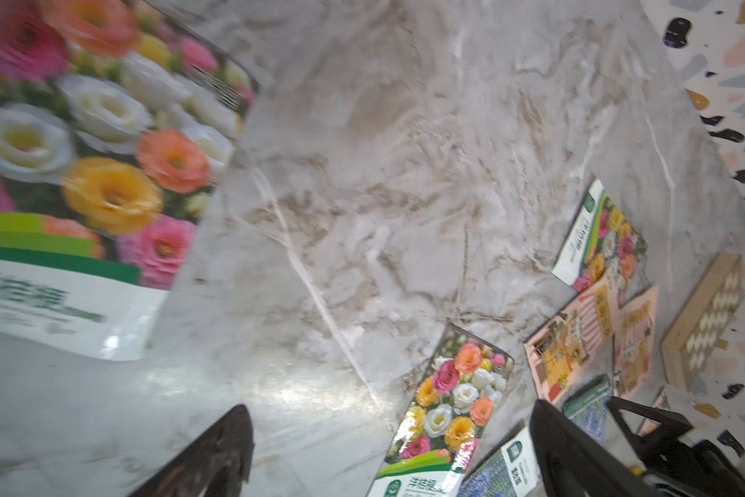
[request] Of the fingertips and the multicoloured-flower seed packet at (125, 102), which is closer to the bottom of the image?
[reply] the fingertips
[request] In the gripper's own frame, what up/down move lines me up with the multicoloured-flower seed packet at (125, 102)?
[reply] up 0.091 m
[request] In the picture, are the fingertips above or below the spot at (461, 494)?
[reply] above
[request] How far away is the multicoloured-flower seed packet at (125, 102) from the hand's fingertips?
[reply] ~0.196 m
